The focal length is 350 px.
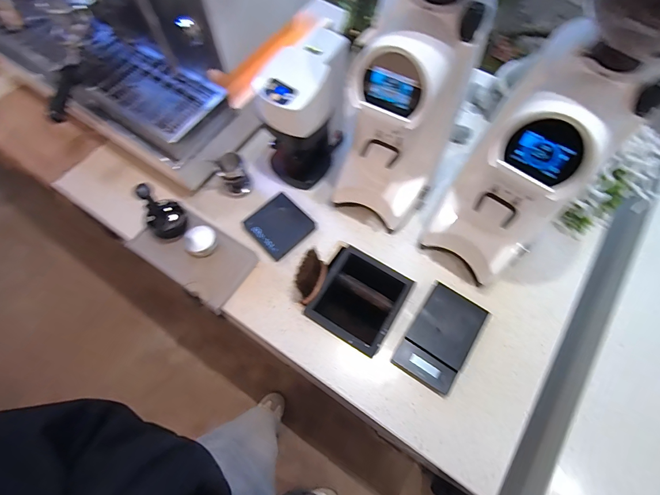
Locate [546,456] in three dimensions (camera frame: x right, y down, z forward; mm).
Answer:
(390, 376, 629)

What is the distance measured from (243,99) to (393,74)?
0.41 meters

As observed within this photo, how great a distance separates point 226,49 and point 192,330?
1.10m

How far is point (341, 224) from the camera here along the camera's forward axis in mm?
784

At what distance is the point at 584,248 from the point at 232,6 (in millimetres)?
851

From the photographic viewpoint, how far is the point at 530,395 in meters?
0.63

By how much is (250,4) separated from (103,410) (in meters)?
0.69

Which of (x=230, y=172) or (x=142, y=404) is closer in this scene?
(x=230, y=172)

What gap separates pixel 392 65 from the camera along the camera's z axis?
0.48m

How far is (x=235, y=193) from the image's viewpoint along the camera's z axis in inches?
31.96

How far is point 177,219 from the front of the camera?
2.406 feet

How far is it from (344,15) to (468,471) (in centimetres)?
101.3

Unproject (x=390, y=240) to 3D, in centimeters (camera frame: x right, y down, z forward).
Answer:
(13.5, -1.5, 77.7)

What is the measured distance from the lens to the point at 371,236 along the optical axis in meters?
0.78

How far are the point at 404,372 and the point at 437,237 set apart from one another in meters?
0.28

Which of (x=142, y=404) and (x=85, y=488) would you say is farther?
(x=142, y=404)

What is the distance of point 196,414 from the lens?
1295mm

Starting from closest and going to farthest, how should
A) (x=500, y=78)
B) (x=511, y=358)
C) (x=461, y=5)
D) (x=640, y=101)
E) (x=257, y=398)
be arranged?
(x=640, y=101) < (x=461, y=5) < (x=511, y=358) < (x=500, y=78) < (x=257, y=398)

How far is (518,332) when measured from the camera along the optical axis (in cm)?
67.2

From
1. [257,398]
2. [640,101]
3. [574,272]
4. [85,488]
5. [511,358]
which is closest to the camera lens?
[85,488]

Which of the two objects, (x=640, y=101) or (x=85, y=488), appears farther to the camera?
(x=640, y=101)

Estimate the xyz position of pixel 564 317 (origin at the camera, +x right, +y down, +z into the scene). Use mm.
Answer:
(458, 136, 681)

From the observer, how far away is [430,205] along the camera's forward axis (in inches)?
31.49
